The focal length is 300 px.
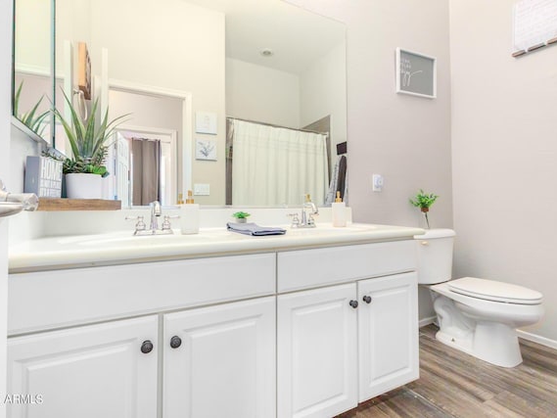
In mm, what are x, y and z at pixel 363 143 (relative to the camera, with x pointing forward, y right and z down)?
(1898, 550, -422)

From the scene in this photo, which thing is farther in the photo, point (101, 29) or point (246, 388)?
point (101, 29)

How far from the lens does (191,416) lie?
88cm

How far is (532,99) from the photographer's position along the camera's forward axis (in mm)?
1827

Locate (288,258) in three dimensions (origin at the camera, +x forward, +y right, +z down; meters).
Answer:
(1.04, 0.04, 0.17)

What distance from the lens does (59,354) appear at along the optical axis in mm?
733

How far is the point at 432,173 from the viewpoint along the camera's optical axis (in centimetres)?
217

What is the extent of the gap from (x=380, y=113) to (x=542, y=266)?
1386 mm

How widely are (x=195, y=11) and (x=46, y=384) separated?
1.57m

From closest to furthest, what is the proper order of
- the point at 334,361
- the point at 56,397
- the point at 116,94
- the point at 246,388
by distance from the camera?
the point at 56,397, the point at 246,388, the point at 334,361, the point at 116,94

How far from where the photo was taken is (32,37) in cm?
94

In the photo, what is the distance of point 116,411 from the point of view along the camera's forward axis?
2.58ft

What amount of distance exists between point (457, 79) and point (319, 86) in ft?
4.05

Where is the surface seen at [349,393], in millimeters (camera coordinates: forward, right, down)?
(1165, 283, 725)

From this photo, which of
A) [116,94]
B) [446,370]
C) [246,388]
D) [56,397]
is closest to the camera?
[56,397]

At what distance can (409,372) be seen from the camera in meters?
1.34

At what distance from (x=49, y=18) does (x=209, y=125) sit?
67cm

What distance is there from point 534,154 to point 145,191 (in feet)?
7.44

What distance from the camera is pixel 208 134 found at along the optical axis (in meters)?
1.48

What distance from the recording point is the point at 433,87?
2174 millimetres

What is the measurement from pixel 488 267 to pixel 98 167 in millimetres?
2413

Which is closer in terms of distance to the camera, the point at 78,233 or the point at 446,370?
the point at 78,233

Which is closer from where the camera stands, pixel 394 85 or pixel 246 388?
pixel 246 388
